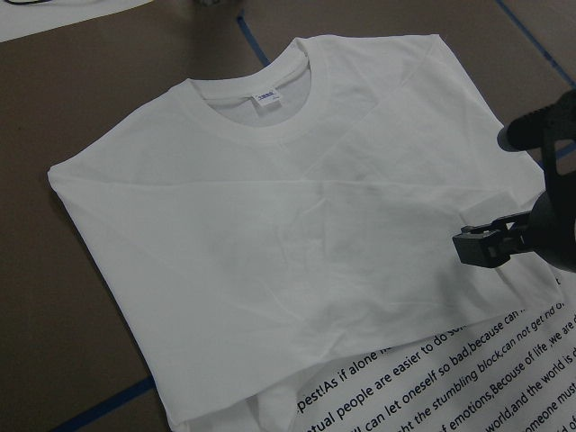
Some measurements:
[request] Which of pixel 268,130 or pixel 180,378 is the shorter distance from the camera?
[reply] Pixel 180,378.
[request] I want to know how far pixel 503,247 is from pixel 287,227.
[reply] 7.7 inches.
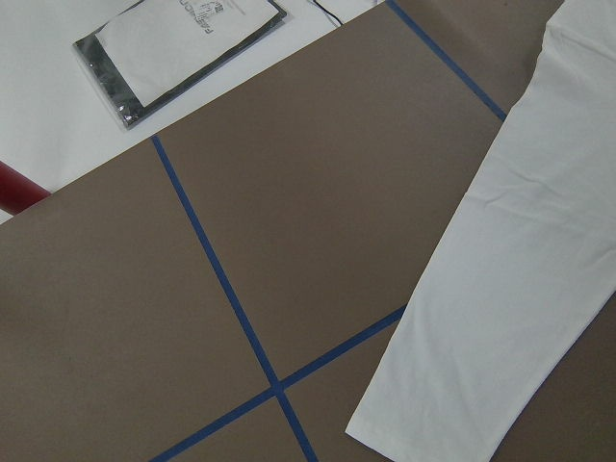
[request] Which of pixel 508,410 or pixel 421,96 is the shorter distance from the camera?
[reply] Pixel 508,410.
[request] I want to know how far pixel 556,319 is from pixel 444,240.
[reply] 5.5 inches.
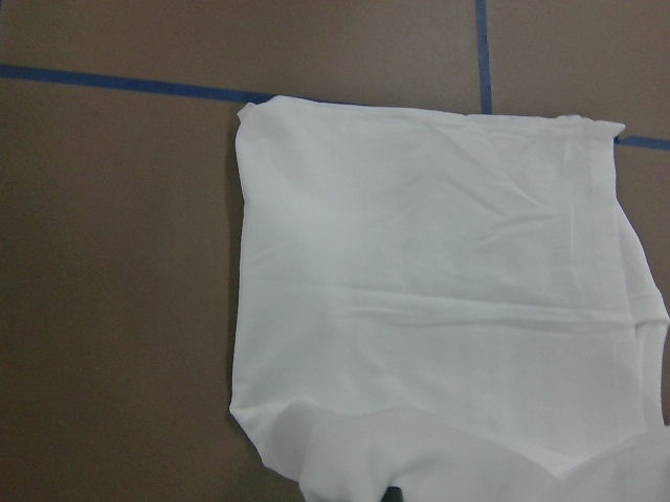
[request] I want to know how far pixel 252,300 is from pixel 371,115.
[reply] 7.0 inches.
